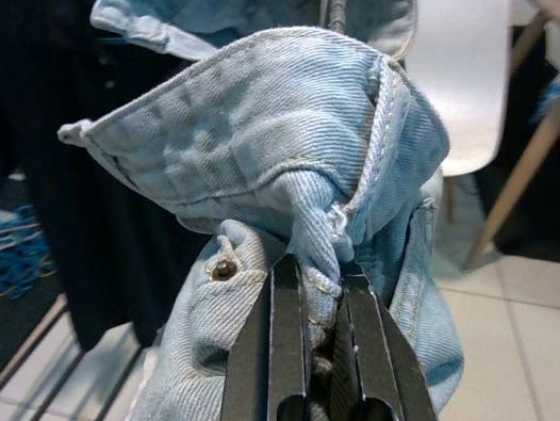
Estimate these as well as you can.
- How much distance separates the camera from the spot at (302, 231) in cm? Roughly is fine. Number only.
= 9
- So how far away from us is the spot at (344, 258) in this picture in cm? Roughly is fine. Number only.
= 9
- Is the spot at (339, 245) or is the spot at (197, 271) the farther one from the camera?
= spot at (197, 271)
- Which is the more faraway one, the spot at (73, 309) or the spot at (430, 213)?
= spot at (73, 309)
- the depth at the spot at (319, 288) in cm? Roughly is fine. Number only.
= 9
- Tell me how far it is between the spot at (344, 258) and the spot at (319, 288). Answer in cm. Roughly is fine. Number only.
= 1
